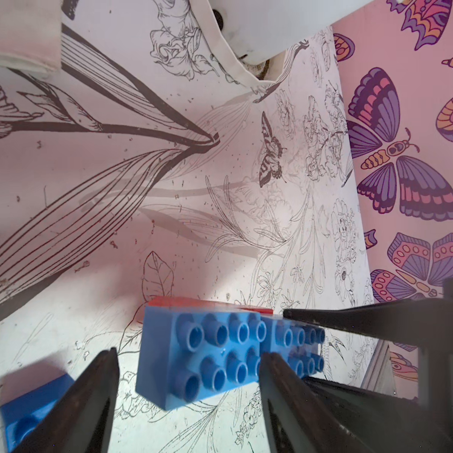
Determine whether the blue brick near x=199, y=348 or the white cloth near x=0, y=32 is closer to the gripper's fingertip.
[A] the blue brick
[B] the white cloth
-> A
